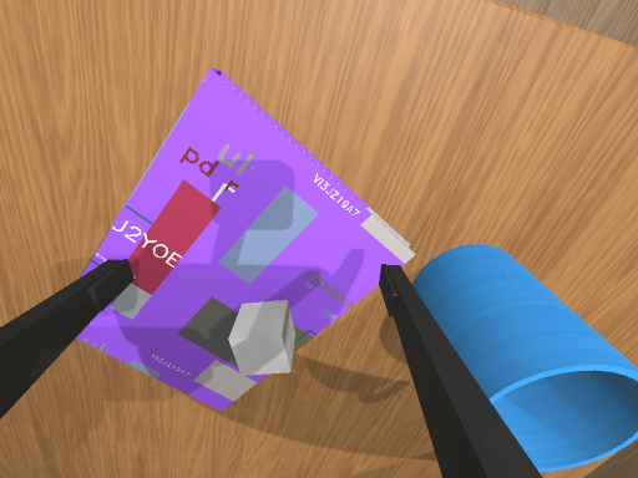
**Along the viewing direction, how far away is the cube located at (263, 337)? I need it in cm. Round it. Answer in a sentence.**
The depth is 16 centimeters.

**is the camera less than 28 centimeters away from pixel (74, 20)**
yes

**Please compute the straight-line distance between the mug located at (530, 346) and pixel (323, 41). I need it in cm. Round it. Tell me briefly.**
Just about 16 centimeters.

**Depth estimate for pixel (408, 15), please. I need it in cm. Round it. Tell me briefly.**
13 centimeters, roughly.

